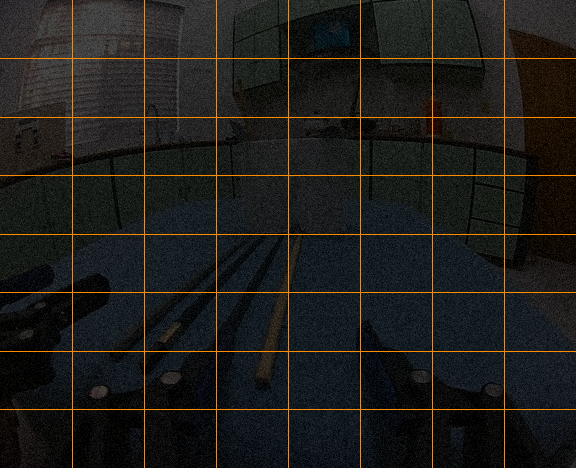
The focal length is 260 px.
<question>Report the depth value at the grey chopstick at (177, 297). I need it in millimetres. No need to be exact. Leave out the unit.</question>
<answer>184</answer>
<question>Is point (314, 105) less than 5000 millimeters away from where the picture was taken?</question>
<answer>yes</answer>
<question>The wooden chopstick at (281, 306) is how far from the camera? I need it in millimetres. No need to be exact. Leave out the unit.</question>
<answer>166</answer>
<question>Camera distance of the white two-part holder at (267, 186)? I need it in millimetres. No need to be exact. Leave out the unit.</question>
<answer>337</answer>
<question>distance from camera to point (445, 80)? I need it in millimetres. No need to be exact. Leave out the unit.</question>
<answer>1591</answer>
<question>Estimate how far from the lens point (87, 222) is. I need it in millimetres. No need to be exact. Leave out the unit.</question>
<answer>1139</answer>
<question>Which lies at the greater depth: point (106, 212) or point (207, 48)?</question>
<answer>point (207, 48)</answer>
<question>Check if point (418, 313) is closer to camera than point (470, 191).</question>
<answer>yes</answer>
